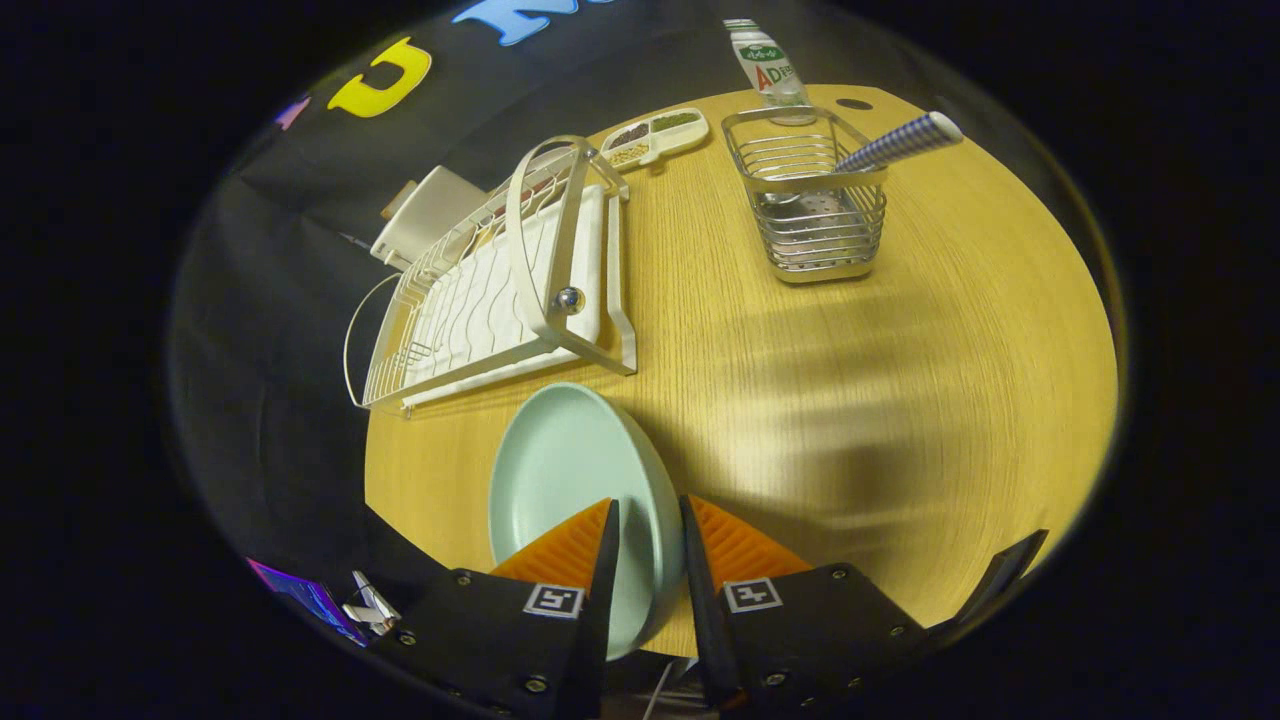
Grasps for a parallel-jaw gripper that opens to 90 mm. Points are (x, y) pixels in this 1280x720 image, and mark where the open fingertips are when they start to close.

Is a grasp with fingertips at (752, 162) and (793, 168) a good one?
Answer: Yes

